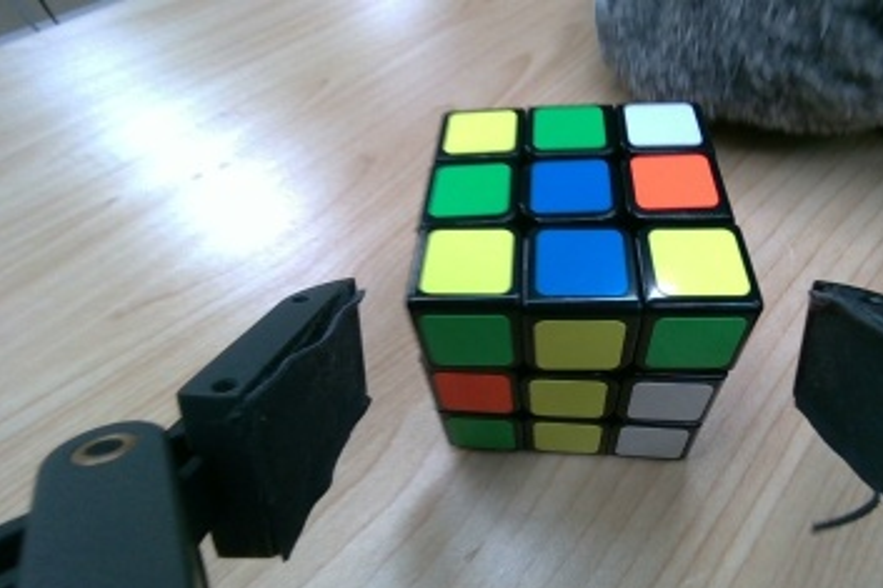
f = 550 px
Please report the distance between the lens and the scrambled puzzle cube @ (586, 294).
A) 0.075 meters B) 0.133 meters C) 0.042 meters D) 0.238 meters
A) 0.075 meters
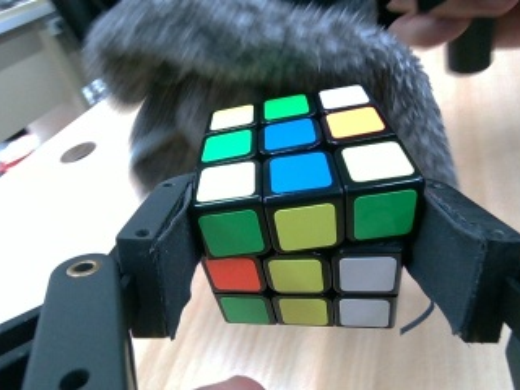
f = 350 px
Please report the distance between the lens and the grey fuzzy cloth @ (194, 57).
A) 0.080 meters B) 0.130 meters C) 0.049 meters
B) 0.130 meters
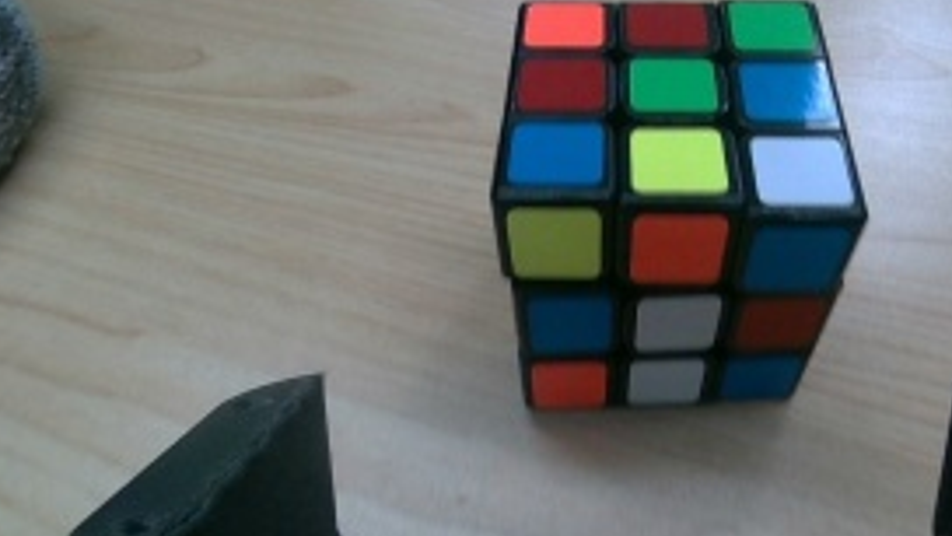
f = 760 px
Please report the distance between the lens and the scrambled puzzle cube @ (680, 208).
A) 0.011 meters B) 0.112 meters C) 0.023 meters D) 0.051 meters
B) 0.112 meters
